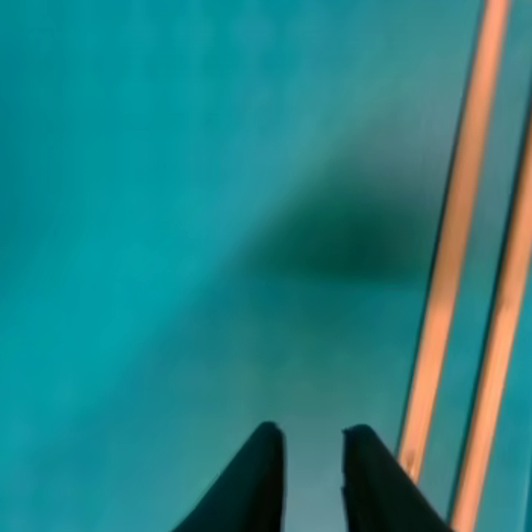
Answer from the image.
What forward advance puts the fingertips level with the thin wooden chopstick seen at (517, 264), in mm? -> Looks like 56 millimetres.
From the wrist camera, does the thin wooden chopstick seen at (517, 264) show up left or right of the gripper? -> That's right.
